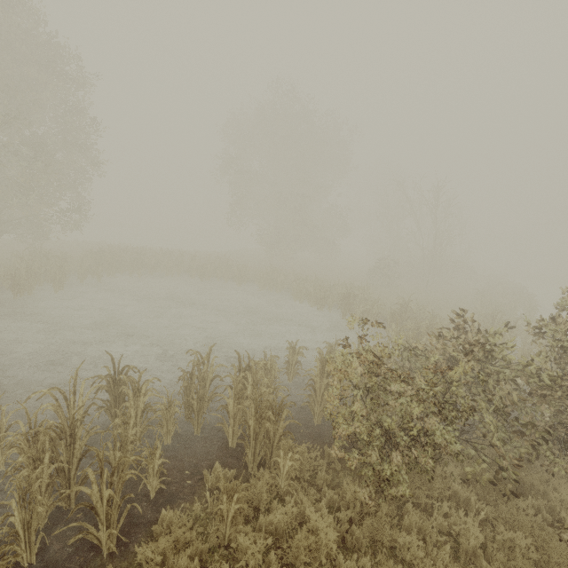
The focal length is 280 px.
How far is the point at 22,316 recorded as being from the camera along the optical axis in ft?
39.4

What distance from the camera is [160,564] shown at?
4.04 meters

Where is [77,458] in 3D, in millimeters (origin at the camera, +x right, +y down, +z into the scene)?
(-3400, 2874, 4680)

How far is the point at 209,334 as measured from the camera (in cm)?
1265

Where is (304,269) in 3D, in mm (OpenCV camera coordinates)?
(2213, -1554, 30141)

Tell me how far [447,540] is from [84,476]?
637cm

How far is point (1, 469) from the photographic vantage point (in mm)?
5309

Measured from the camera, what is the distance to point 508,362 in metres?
5.84

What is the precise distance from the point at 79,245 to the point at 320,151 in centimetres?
2702

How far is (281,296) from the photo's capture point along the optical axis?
20.4m

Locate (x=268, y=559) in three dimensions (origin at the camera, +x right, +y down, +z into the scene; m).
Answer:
(-0.23, 4.04, 4.16)

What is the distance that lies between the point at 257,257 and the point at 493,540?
31.6 meters

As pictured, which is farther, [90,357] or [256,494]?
[90,357]

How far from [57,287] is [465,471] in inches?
739

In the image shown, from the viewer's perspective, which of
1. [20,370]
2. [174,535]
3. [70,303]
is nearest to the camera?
[174,535]

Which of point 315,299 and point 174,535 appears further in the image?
point 315,299

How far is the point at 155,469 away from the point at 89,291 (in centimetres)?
1474

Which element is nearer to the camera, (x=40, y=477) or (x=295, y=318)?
(x=40, y=477)

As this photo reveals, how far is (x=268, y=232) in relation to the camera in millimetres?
29234

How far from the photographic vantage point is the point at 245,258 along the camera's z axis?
33.5 meters

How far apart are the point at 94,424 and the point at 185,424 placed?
80.6 inches

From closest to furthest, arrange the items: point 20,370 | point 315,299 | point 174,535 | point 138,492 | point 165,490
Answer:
point 174,535 → point 138,492 → point 165,490 → point 20,370 → point 315,299
